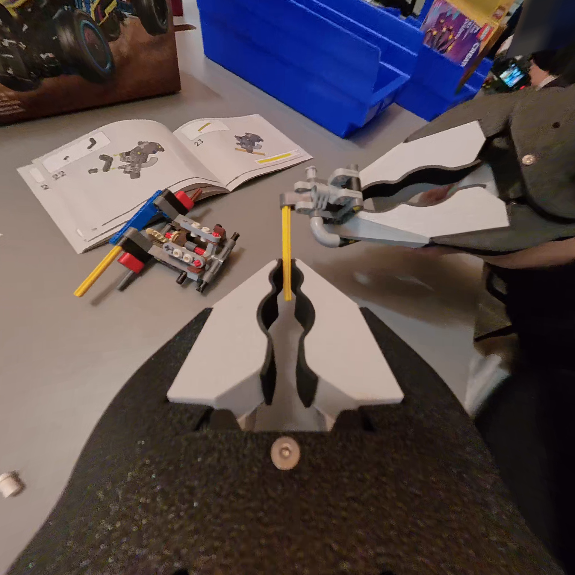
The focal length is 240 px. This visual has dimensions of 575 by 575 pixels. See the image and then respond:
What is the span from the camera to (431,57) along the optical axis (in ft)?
1.538

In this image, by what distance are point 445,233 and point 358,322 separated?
89mm

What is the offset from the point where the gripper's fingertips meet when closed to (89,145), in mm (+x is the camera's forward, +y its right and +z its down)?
(57, -172, -109)

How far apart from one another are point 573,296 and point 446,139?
0.673 ft

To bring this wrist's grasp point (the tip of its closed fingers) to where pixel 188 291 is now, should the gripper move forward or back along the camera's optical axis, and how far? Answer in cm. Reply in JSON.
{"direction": "forward", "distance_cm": 2.8}

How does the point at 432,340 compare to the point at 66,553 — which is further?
the point at 432,340

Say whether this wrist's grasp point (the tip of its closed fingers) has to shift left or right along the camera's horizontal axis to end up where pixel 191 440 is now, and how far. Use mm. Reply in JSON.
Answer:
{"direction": "left", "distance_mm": 21}

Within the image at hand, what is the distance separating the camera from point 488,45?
1.517 feet

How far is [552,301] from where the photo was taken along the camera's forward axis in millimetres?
231

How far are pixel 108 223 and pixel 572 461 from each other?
383 mm

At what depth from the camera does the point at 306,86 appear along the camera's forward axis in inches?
13.01

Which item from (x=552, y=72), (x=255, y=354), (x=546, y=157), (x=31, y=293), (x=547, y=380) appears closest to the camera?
(x=255, y=354)

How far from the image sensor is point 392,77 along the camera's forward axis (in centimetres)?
41.7

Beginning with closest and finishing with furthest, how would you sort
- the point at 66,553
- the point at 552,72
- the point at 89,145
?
the point at 66,553 → the point at 89,145 → the point at 552,72

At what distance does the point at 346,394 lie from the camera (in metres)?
0.065

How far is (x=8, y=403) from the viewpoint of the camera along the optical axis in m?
0.125

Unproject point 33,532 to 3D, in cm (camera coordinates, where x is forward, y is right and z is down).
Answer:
(10.6, -11.1, 10.8)

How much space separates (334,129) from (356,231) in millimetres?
282

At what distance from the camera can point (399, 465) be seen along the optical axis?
48 mm

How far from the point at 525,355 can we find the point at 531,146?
260 millimetres

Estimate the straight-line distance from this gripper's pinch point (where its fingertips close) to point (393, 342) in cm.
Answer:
8.6

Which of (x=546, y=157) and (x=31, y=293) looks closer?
(x=546, y=157)

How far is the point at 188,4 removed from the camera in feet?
1.576

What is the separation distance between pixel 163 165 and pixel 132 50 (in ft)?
0.493

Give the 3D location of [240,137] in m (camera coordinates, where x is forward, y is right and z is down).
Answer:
(0.284, -0.055, -0.176)

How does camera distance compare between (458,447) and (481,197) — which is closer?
(458,447)

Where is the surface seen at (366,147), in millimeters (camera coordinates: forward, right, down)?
(359, 117, -208)
